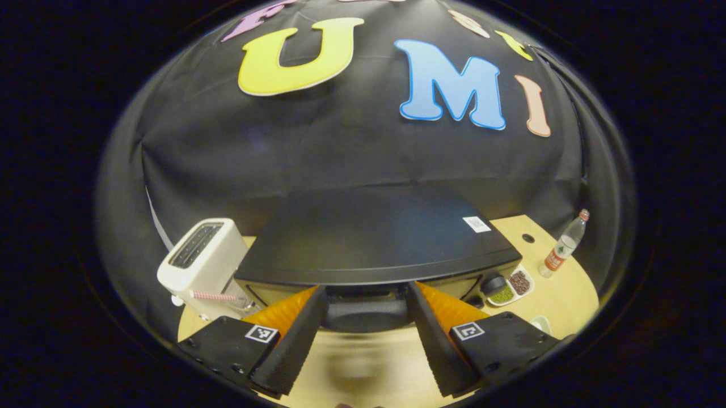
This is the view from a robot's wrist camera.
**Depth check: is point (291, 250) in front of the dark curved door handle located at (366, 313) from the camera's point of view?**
No

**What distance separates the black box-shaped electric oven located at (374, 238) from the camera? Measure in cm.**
21.6cm

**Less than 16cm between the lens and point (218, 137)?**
No

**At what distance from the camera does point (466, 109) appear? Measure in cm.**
35.6cm

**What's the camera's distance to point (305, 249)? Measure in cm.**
19.9cm

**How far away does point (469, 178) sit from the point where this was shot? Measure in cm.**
46.5cm

